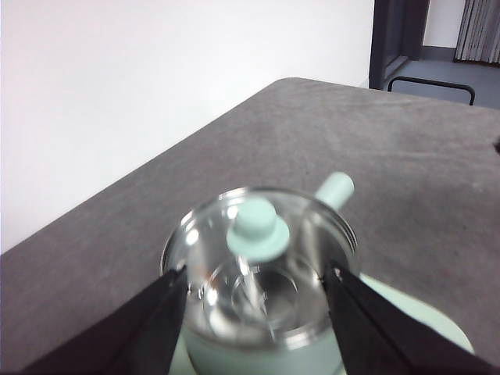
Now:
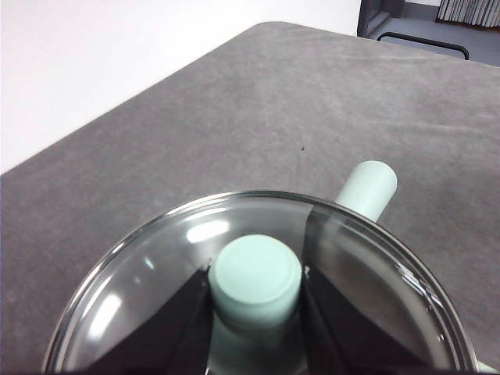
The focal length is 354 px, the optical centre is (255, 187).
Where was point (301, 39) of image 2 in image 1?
[311, 91]
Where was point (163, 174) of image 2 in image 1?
[205, 193]
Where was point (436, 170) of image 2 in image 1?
[407, 186]
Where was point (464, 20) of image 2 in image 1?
[481, 59]
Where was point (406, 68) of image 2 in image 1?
[394, 110]
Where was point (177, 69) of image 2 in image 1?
[214, 118]
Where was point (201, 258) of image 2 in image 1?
[231, 222]
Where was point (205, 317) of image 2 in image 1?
on the gripper
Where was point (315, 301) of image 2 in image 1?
on the gripper
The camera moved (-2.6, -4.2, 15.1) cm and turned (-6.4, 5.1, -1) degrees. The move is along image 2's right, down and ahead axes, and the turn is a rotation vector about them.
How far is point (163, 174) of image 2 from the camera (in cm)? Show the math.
Match in image 1: (205, 193)
Lens distortion: small
With the camera's turn undone = (205, 193) rotated by (6.4, -5.1, 1) degrees = (172, 152)
Parallax in y = 152 - 174 = -22 px
Pixels from centre = 152 - 187 = -35 px
Depth = (focal length · move down - pixels from centre · move ahead) / parallax = (354 · (-4.2) - (-35) · 15.1) / (-22) = (-1486.8 - (-528.5)) / (-22) = -958.3 / (-22) = 43.6 cm
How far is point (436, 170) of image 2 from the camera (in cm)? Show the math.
Match in image 1: (407, 186)
Lens distortion: small
With the camera's turn undone = (407, 186) rotated by (6.4, -5.1, 1) degrees = (372, 149)
Parallax in x = 372 - 436 = -64 px
Pixels from centre = 372 - 255 = 117 px
Depth = (focal length · move right - pixels from centre · move ahead) / parallax = (354 · (-2.6) - 117 · 15.1) / (-64) = (-920.4 - 1766.7) / (-64) = -2687.1 / (-64) = 42.0 cm
